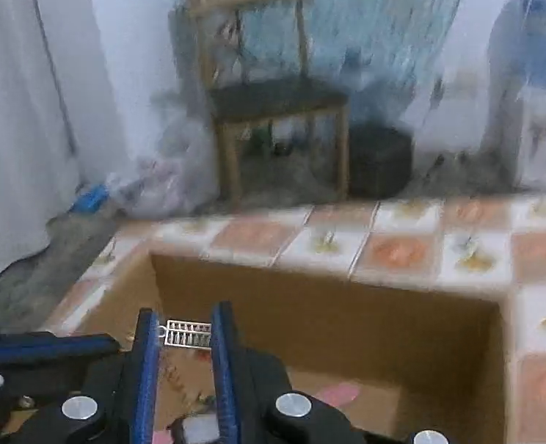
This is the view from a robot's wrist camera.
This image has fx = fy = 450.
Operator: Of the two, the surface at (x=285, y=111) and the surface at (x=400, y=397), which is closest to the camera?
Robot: the surface at (x=400, y=397)
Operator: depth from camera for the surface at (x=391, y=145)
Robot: 59.7 inches
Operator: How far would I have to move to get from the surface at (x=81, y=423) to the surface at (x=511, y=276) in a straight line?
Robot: 19.6 inches
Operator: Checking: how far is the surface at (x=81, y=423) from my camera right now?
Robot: 2.7 inches
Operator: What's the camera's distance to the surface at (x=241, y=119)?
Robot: 48.3 inches
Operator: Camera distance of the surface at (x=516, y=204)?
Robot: 22.2 inches
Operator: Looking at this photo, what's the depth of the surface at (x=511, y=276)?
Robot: 18.1 inches
